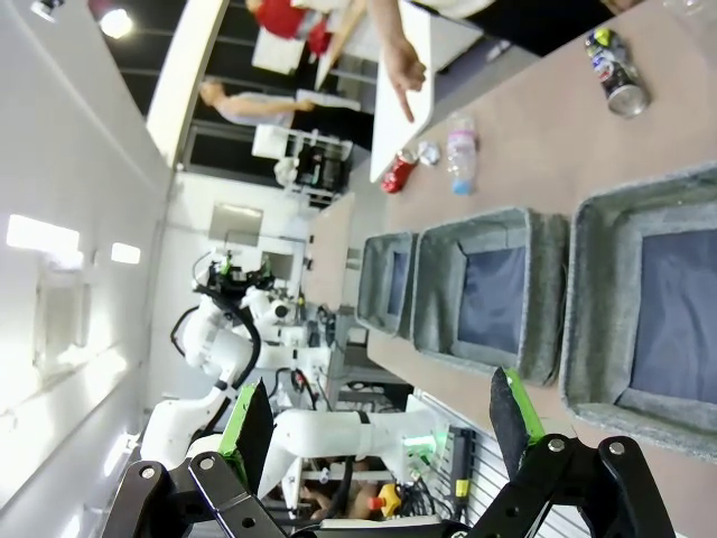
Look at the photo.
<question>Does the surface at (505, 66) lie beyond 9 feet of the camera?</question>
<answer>No</answer>
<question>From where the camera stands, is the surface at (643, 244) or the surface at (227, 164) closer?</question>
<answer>The surface at (643, 244)</answer>
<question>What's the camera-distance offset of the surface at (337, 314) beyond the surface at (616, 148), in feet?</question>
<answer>5.4 feet</answer>
